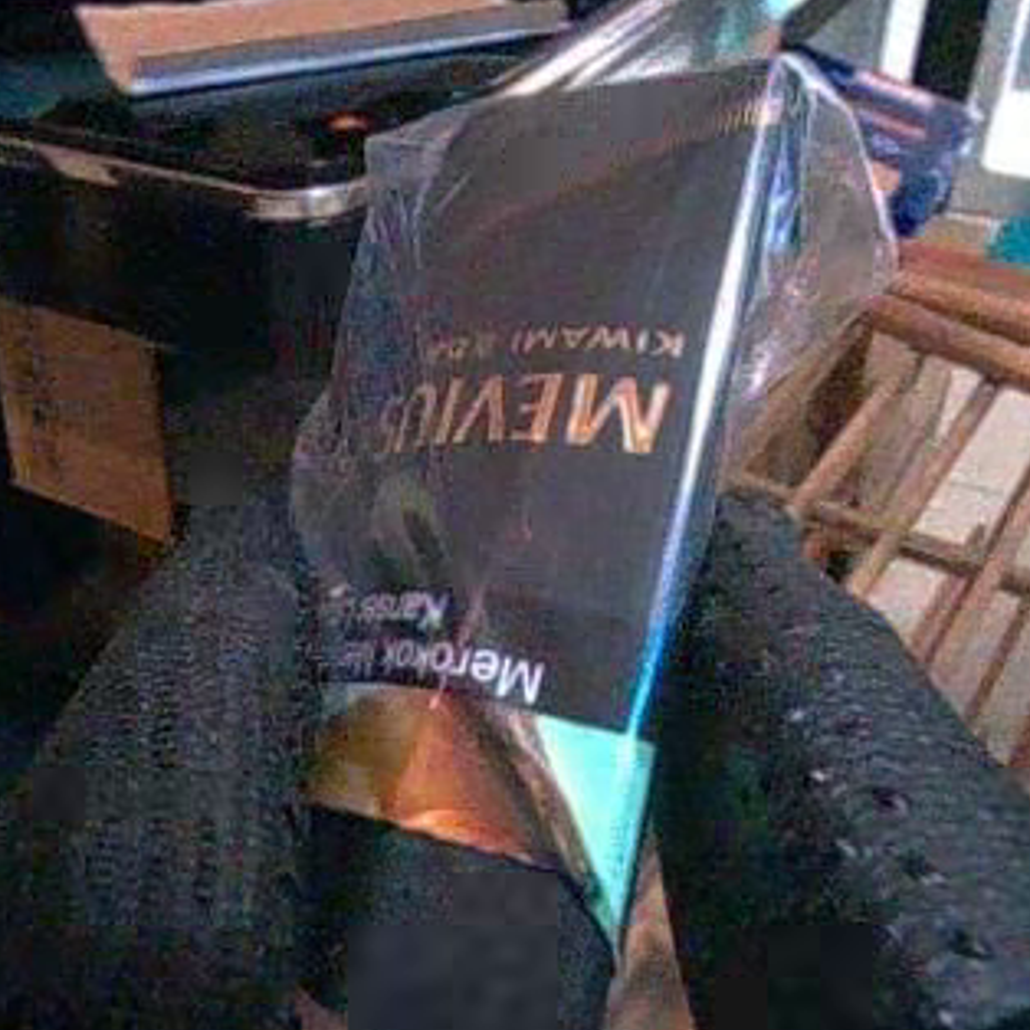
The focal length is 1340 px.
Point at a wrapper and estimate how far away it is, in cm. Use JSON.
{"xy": [592, 270], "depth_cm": 8.8}
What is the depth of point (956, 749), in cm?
6.6
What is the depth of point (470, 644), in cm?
7.9
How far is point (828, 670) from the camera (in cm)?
7.1
